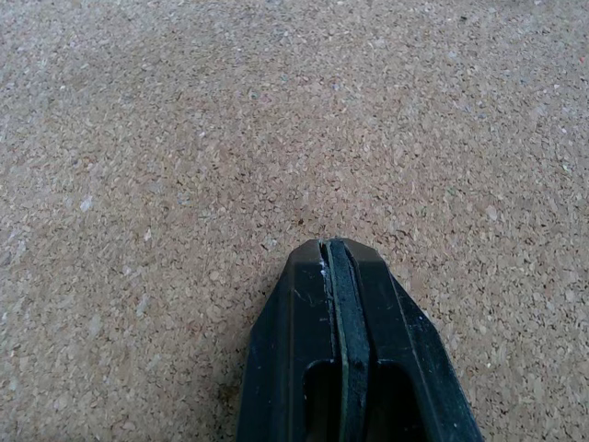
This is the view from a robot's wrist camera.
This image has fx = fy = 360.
[INFO] viewer distance to the point at [47, 133]: 0.13 metres
[INFO] the point at [98, 55] depth estimate: 0.14 metres
[INFO] measured depth of the point at [155, 428]: 0.09 metres
[INFO] depth of the point at [179, 243]: 0.11 metres
[INFO] camera depth of the point at [345, 125]: 0.12 metres
